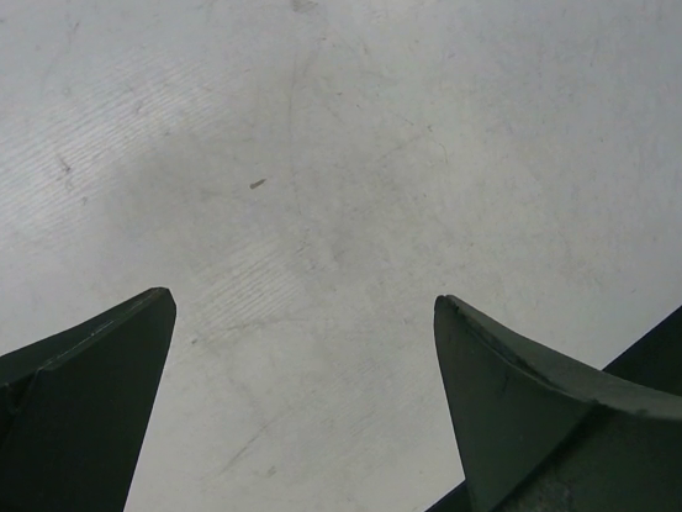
Of point [169, 278] and point [390, 186], the shallower in depth is point [169, 278].
Of point [271, 164] and point [464, 190], the shallower in depth is point [271, 164].
Of point [186, 119] and point [678, 273], the shallower in depth is point [186, 119].
In the real scene, point [678, 273] and point [464, 190] are separated by 29.7cm, point to point.
Point [286, 0] lies at roughly 32.9cm from the camera.
